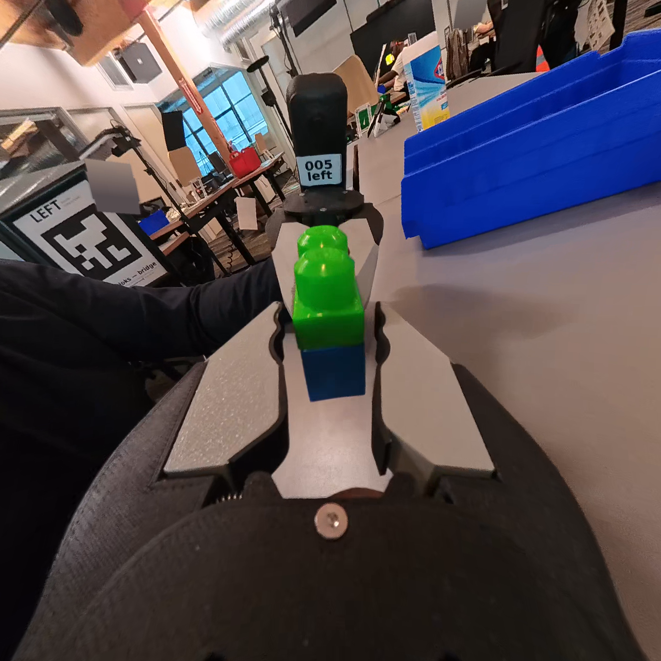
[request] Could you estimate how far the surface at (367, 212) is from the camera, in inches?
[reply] 9.4 in
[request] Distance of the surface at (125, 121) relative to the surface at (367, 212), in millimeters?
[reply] 5958 mm
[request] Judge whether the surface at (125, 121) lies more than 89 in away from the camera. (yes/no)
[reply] Yes
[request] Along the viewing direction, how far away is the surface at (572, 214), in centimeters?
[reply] 30.3 cm
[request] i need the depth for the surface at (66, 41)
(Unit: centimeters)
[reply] 360.6 cm
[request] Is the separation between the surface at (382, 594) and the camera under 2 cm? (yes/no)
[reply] No
